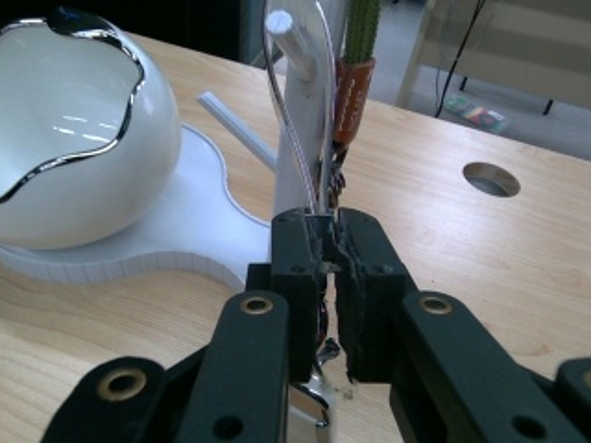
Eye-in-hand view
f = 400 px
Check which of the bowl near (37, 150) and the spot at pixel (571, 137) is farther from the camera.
the spot at pixel (571, 137)
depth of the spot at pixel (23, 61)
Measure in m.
about 0.235m
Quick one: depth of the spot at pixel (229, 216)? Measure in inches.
about 10.4in
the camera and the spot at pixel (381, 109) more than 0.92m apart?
no
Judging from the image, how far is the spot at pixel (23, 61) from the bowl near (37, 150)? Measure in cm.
about 5.3cm
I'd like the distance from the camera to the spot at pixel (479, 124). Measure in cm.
about 180.7cm
